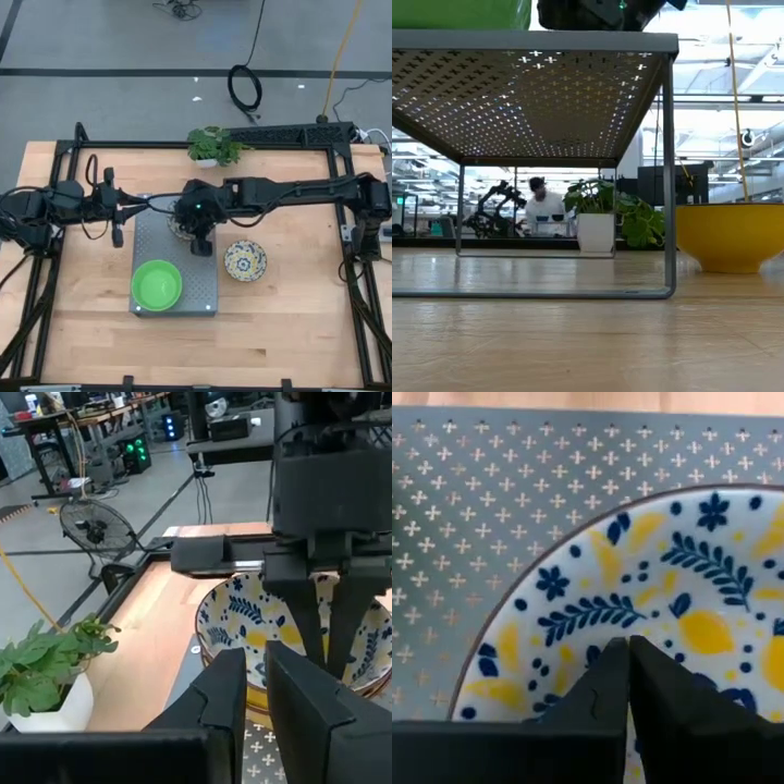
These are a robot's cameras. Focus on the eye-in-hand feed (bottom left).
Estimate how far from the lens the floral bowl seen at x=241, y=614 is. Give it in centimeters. 25.1 cm
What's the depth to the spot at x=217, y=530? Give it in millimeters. 838 mm
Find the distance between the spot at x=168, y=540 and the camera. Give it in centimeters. 81.4 cm
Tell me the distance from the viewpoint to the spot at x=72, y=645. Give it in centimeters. 38.2 cm
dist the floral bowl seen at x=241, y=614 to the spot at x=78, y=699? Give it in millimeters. 253 mm
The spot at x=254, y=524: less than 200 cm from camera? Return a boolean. True
